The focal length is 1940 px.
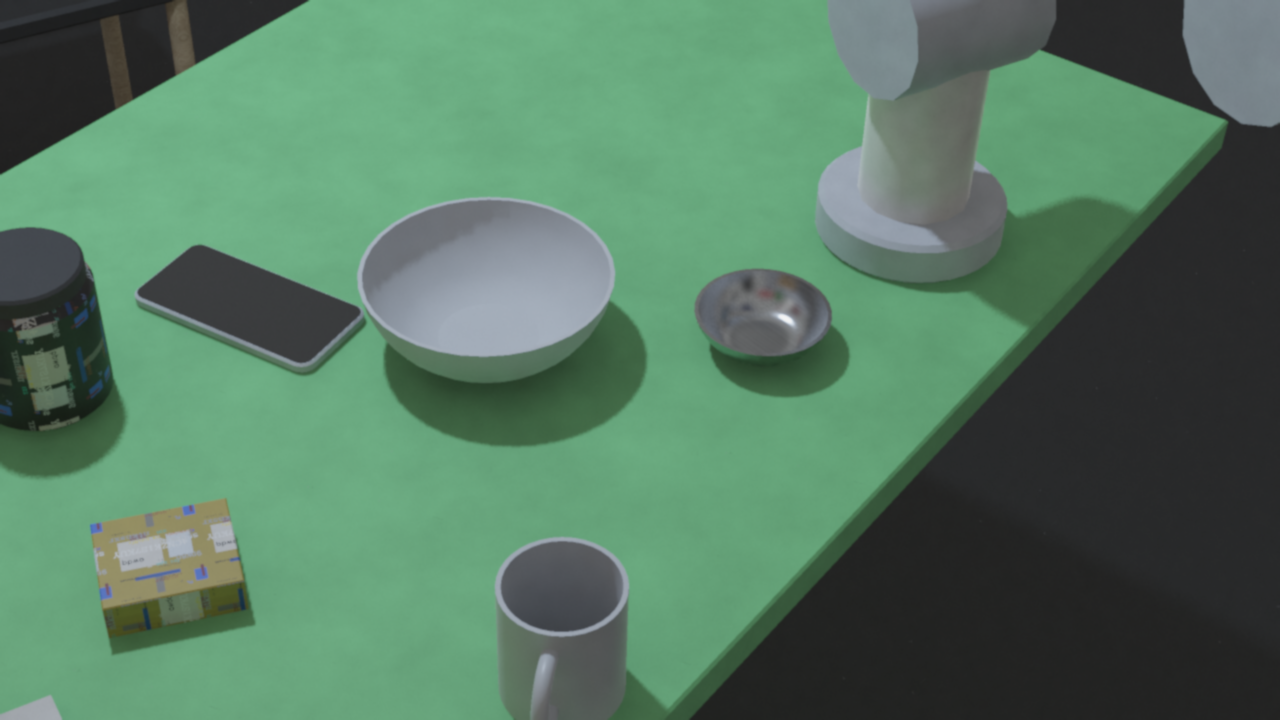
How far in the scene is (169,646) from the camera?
1151 mm

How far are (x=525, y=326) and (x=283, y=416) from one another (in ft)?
0.605

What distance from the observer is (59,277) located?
48.59 inches

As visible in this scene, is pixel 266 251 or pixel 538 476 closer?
pixel 538 476

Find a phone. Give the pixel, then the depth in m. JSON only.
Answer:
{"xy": [250, 307], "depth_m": 1.378}

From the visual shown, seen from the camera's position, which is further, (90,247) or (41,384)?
(90,247)

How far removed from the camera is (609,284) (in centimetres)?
132.6

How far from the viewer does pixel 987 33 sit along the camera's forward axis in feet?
4.324

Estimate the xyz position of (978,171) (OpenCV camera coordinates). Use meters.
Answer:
(0.258, -0.144, 1.483)

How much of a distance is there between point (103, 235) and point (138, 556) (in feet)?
1.199

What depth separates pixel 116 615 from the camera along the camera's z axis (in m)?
1.143

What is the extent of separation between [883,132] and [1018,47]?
4.47 inches

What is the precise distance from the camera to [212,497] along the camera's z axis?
1.245 meters

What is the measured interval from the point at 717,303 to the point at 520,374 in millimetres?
169

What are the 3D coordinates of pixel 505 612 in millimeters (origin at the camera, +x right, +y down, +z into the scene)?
(-74, 138, 1066)

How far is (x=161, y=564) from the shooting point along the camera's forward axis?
45.86 inches

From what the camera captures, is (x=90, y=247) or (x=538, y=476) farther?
(x=90, y=247)

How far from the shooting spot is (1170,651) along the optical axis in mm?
2316
